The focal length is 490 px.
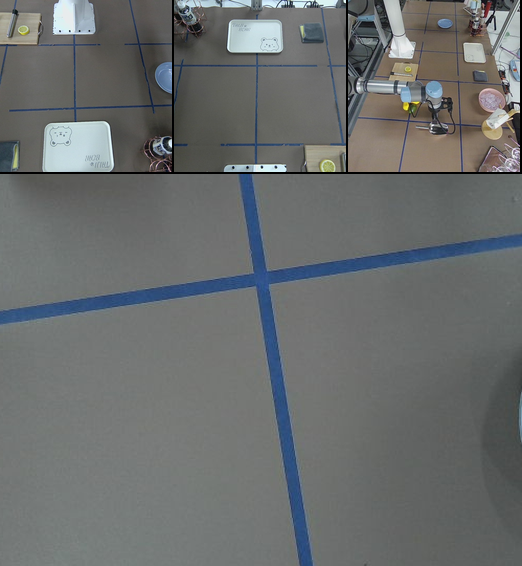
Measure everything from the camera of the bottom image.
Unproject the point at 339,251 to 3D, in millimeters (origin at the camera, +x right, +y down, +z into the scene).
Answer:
(60, -91, 371)

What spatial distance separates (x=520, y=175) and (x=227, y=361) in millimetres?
271

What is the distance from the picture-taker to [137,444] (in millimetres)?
369

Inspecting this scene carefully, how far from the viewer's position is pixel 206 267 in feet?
1.21

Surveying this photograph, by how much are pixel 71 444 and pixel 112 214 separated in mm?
175

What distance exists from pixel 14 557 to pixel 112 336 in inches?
7.09

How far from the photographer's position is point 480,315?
37.4 cm

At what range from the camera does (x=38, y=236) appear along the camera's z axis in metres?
0.37

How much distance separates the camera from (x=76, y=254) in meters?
0.37

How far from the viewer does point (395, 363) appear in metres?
0.37

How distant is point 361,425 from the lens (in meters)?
0.37

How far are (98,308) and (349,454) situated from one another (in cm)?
21.9

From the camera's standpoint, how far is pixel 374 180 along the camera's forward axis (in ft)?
1.22

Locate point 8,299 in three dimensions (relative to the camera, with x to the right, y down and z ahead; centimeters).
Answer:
(-18.9, -5.3, 36.6)

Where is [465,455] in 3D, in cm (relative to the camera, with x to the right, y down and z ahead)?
(15.8, 6.6, 37.4)

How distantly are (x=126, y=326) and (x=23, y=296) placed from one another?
0.259ft

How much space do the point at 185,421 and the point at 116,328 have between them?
8.7 centimetres

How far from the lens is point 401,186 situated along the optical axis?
0.37 meters
